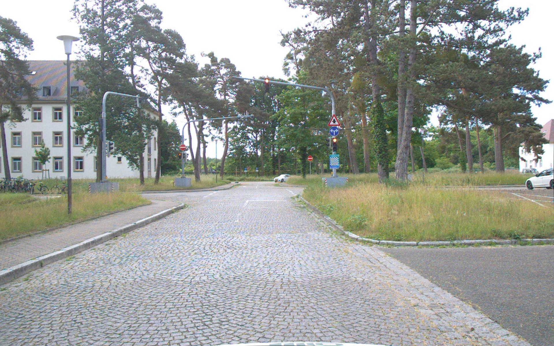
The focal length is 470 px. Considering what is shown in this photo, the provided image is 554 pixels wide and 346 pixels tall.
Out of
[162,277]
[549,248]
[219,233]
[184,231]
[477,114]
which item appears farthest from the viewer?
[477,114]

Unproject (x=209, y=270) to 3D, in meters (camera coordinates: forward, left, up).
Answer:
(7.34, 1.14, -1.50)

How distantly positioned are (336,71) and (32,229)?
83.8 feet

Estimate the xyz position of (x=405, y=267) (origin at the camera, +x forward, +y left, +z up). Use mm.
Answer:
(7803, -2070, -1551)

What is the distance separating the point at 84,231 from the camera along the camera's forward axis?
12.3 meters

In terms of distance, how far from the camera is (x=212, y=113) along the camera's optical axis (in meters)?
50.1

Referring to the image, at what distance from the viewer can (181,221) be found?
15.9m

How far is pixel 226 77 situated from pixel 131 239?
61506mm

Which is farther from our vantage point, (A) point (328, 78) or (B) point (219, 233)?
(A) point (328, 78)

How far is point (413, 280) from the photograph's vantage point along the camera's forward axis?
22.7 ft

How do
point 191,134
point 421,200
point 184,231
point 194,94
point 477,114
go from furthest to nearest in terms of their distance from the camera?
point 191,134 → point 194,94 → point 477,114 → point 421,200 → point 184,231

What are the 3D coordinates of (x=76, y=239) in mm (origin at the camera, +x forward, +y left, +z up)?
(11010, 4842, -1555)

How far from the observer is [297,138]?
2251 inches

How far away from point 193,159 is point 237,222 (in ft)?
130

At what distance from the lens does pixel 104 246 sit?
10.7 meters

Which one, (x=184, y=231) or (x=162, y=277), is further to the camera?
(x=184, y=231)

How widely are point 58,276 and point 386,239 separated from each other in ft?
22.1

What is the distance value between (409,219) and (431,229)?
0.92m

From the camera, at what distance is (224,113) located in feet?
169

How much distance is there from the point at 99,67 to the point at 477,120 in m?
32.7

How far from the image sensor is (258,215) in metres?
16.6

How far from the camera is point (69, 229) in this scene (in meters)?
12.8
